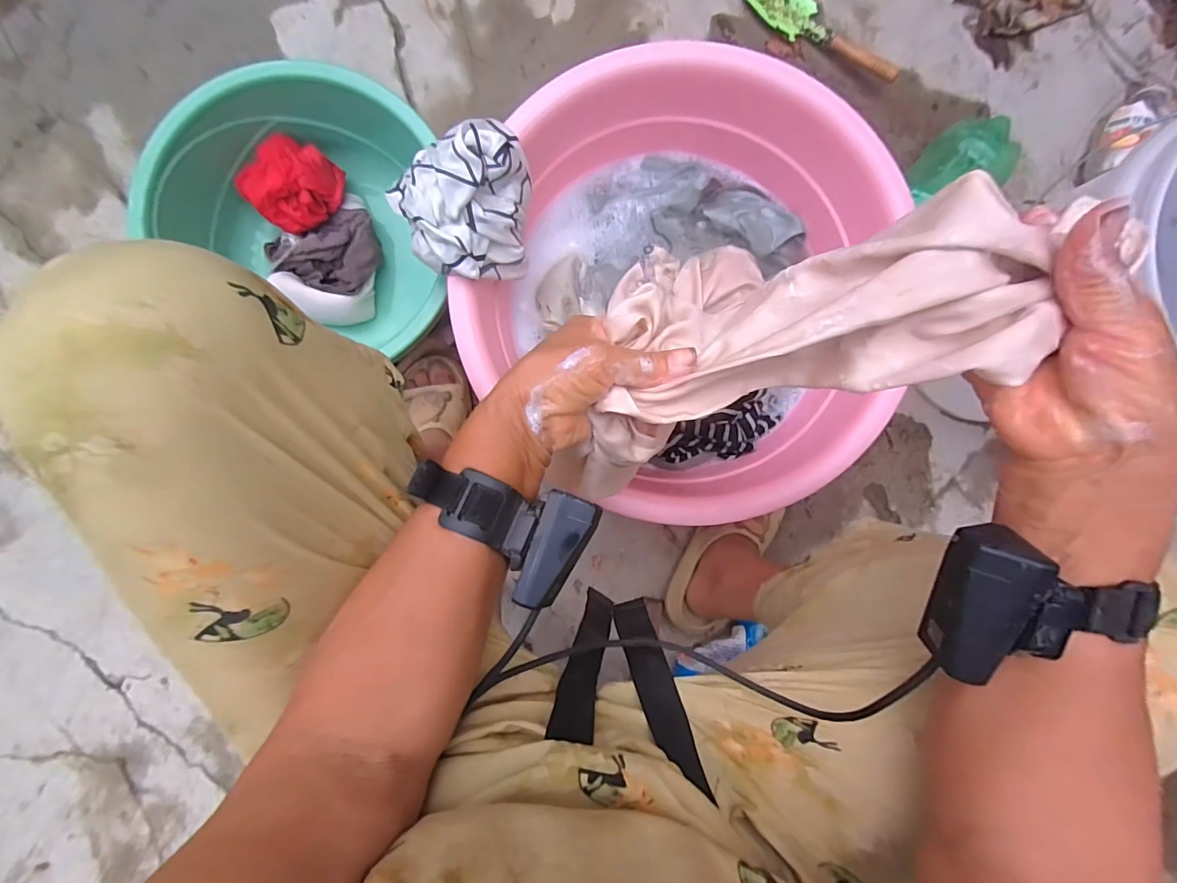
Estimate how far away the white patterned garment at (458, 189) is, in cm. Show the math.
Edges: (471, 118), (471, 279)
Real size ~ 15.5 cm
Size in pixels = 279 - 118 = 161 px
Focal length ~ 500 px
Depth = focal length * real size / size in pixels = 500 * 15.5 / 161 = 48.1 cm
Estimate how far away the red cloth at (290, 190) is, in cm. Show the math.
Edges: (255, 149), (334, 214)
Real size ~ 12.8 cm
Size in pixels = sqrt((334 - 255)**2 + (214 - 149)**2) = 102 px
Depth = focal length * real size / size in pixels = 500 * 12.8 / 102 = 62.7 cm
